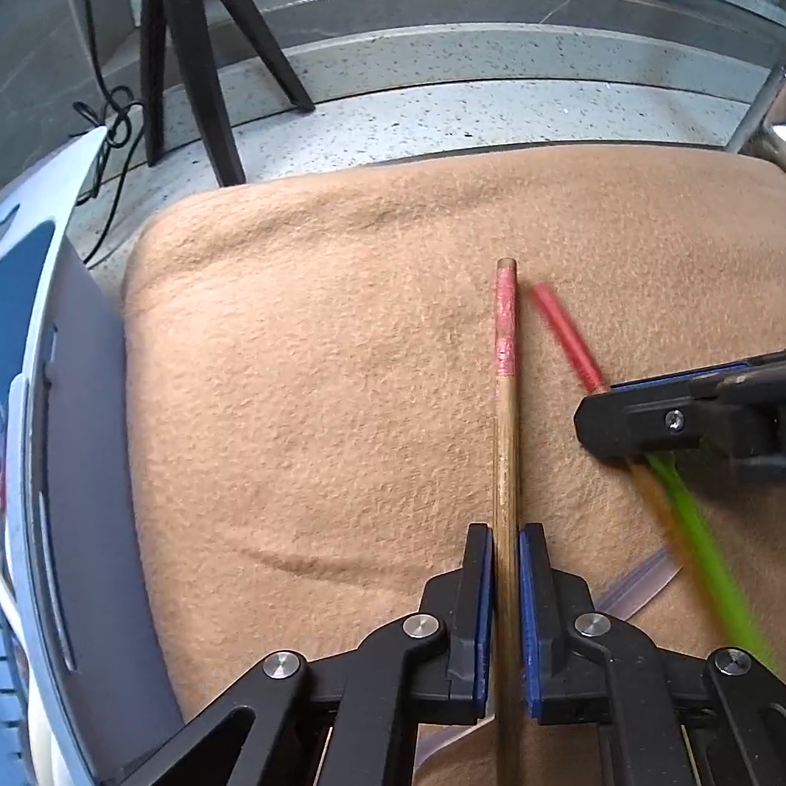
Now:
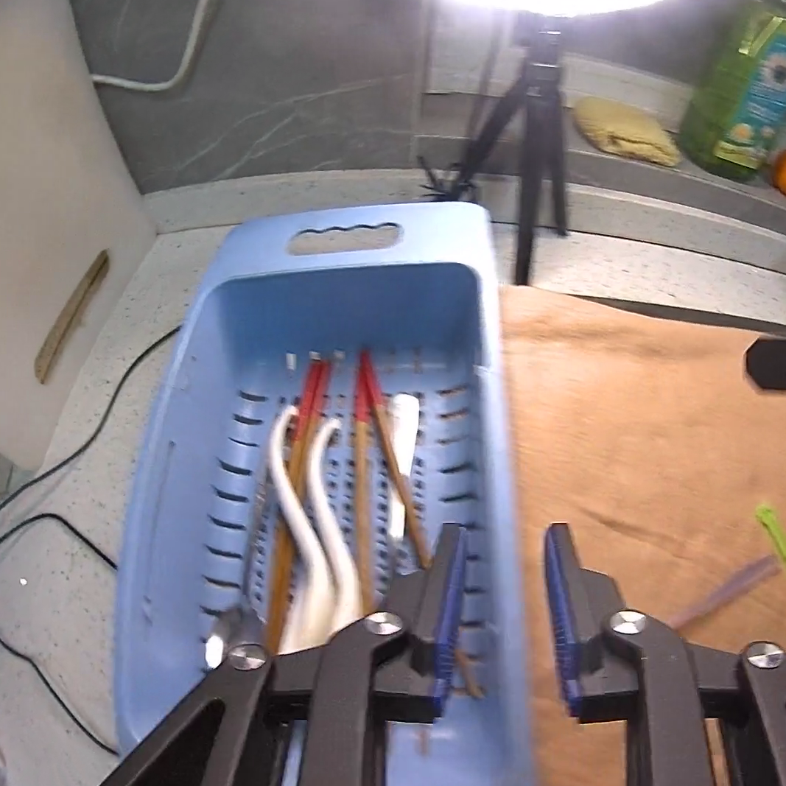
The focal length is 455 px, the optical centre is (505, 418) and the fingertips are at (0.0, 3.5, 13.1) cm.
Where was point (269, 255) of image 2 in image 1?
out of view
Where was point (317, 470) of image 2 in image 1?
[7, 550]
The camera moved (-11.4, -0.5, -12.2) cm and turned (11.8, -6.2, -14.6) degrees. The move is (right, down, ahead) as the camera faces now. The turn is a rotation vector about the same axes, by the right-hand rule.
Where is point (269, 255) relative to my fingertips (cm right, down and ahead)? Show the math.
Match in image 1: out of view, so can't triangulate
Estimated depth ≈ 24.0 cm
Right of the camera ≈ -14.5 cm
Down from the camera ≈ -10.0 cm
Offset = (right, down, depth) − fingertips = (-14.5, -10.0, 24.0) − (0.0, 3.5, 13.1) = (-14.5, -13.5, 10.9) cm
Is that point where the fingertips would close? no
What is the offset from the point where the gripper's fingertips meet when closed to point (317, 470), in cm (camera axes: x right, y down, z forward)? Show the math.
Match in image 1: (7, 550)
Lens distortion: too large to triangulate
Estimated depth ≈ 23.6 cm
Right of the camera ≈ -10.4 cm
Down from the camera ≈ 2.9 cm
Offset = (right, down, depth) − fingertips = (-10.4, 2.9, 23.6) − (0.0, 3.5, 13.1) = (-10.4, -0.6, 10.5) cm
Is that point where the fingertips would close? no
